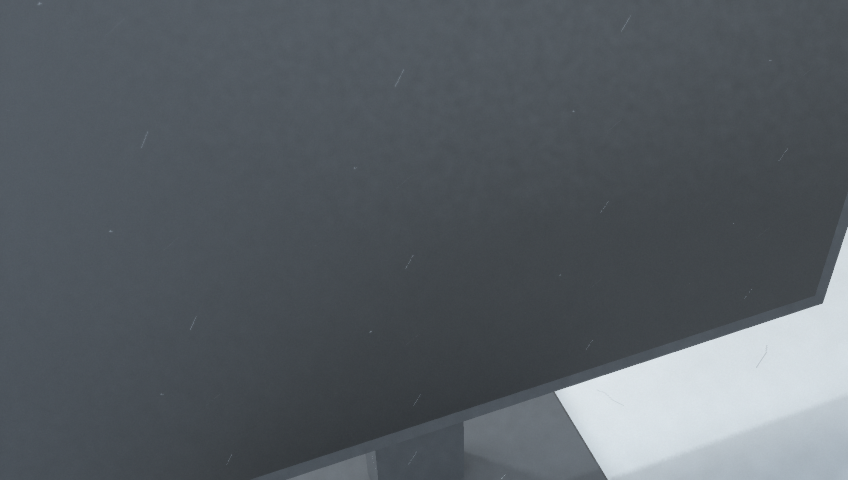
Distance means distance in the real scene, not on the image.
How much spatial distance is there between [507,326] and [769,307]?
184 millimetres

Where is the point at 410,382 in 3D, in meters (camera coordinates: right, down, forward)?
(-0.007, 0.076, 0.564)

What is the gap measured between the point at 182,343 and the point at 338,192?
0.103m

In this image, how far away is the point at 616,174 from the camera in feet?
1.701

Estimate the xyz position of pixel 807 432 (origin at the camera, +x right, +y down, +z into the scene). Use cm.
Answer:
(25.0, 12.5, 68.9)

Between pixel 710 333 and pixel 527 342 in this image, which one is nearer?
pixel 527 342

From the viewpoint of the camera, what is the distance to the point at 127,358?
0.479 meters

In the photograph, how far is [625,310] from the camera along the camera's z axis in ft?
1.945

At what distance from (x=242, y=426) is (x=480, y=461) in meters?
0.188

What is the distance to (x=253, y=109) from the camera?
0.418 meters

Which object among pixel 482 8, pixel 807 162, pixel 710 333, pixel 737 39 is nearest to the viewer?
pixel 482 8

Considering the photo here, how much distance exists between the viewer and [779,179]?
56.8cm

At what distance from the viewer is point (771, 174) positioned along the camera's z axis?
0.562 meters

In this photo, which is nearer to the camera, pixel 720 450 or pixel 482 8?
pixel 482 8

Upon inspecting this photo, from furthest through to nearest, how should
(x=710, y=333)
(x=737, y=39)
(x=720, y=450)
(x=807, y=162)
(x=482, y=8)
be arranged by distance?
(x=720, y=450)
(x=710, y=333)
(x=807, y=162)
(x=737, y=39)
(x=482, y=8)

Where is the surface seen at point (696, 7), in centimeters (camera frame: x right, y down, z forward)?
(12.0, -10.3, 46.8)

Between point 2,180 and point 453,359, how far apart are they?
0.841ft

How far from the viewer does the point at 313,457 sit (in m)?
0.575

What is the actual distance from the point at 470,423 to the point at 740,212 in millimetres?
227

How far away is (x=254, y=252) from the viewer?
1.529ft

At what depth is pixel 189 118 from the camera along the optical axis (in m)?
0.410

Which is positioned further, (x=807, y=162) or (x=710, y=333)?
(x=710, y=333)

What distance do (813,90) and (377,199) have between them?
23.1 cm
